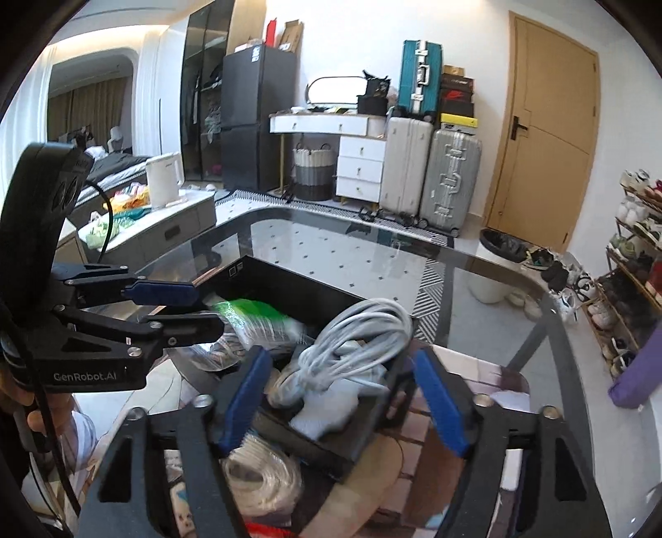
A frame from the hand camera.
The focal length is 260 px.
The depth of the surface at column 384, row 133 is 5.1 feet.
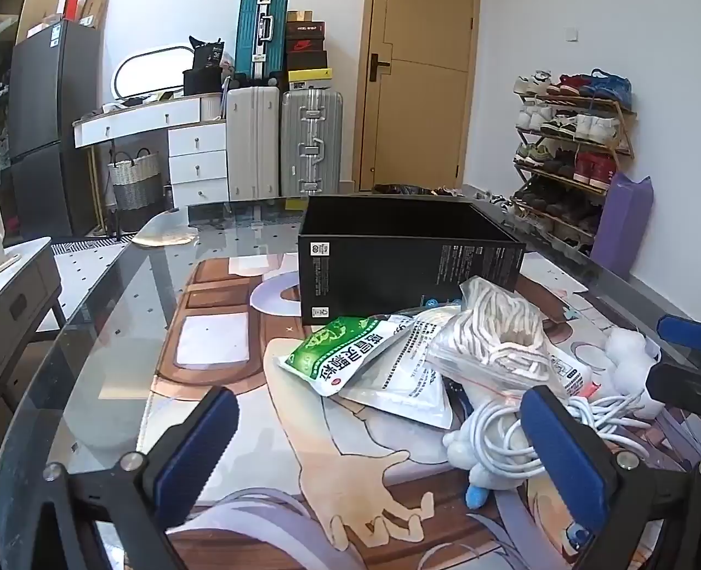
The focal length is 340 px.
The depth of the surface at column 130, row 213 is 5.6 feet.
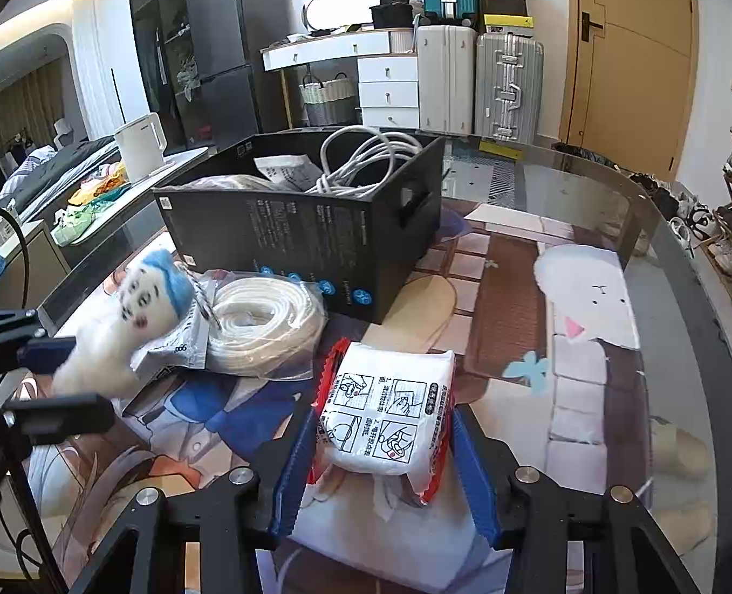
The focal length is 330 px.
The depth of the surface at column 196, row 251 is 0.7 feet.
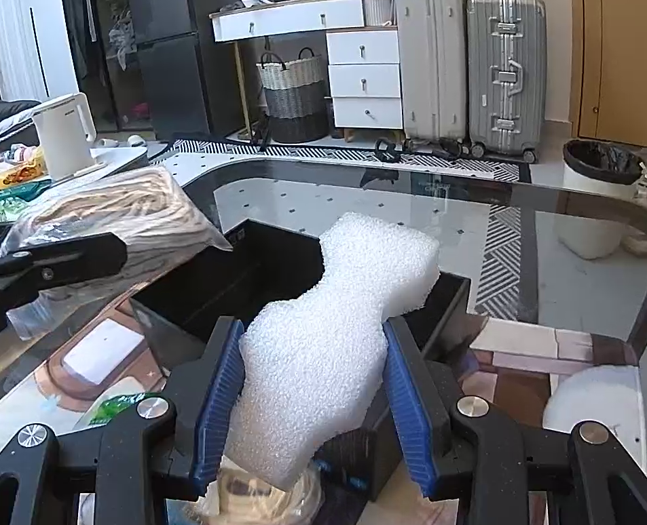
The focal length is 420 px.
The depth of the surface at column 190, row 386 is 0.3 feet.
